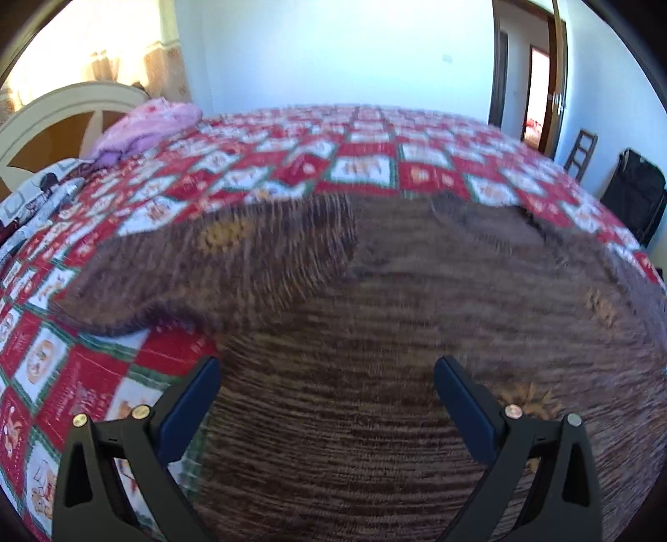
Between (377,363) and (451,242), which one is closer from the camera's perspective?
(377,363)

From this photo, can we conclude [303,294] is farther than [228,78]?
No

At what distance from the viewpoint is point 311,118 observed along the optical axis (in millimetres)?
626

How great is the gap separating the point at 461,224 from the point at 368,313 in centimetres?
12.9

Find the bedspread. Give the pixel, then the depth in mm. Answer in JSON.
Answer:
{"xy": [367, 167], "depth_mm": 295}

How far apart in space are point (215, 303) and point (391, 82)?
198.9cm

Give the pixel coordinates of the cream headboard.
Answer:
[63,113]

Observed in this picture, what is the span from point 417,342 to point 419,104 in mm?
1999

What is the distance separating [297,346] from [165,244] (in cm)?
18.3

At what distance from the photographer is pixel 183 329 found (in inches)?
5.57

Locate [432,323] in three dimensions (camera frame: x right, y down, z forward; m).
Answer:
(0.056, 0.021, 0.127)

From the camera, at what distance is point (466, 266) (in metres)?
0.16

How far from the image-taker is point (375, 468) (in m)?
0.08

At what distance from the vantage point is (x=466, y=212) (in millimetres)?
214

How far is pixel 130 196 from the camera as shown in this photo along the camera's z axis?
32.5 centimetres

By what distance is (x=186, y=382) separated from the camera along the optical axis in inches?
3.06

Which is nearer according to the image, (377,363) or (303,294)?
(377,363)

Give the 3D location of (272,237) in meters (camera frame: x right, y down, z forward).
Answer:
(-0.040, -0.035, 0.187)

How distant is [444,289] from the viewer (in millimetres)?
142

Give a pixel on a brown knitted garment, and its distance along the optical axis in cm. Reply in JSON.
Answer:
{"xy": [375, 334], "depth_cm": 12.6}
